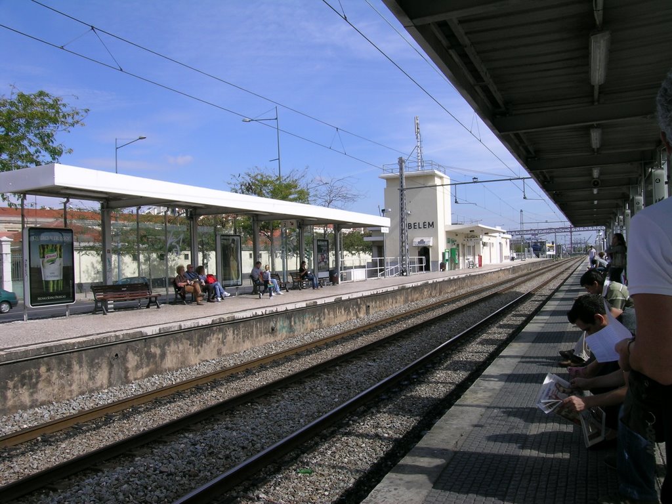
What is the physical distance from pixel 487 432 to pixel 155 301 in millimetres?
12532

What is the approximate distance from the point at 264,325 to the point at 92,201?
5688 millimetres

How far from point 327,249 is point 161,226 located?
10.7 meters

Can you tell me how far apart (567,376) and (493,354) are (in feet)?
13.4

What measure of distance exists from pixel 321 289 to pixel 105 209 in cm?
1034

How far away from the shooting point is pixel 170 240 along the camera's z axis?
16.4 m

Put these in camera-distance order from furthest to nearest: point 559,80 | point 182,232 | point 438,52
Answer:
point 182,232, point 559,80, point 438,52

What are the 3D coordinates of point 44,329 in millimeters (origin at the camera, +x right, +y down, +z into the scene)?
(-5935, 1572, 10922)

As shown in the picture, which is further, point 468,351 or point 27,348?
point 468,351

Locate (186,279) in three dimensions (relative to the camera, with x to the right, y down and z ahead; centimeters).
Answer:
(-454, 82, 1622)

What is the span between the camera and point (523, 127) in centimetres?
923

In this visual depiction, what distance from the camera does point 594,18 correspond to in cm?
577

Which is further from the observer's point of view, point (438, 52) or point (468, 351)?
point (468, 351)

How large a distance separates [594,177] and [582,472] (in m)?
14.1

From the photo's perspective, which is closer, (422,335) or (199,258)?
(422,335)

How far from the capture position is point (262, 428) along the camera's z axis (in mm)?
6305

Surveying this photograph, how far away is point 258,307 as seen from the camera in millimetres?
14258

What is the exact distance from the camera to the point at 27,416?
750cm

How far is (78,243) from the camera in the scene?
1511cm

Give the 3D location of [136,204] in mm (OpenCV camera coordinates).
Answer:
(-5212, -1245, 14016)

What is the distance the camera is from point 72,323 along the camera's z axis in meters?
11.8

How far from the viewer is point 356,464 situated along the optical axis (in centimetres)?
511

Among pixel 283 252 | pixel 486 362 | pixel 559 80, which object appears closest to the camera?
pixel 559 80
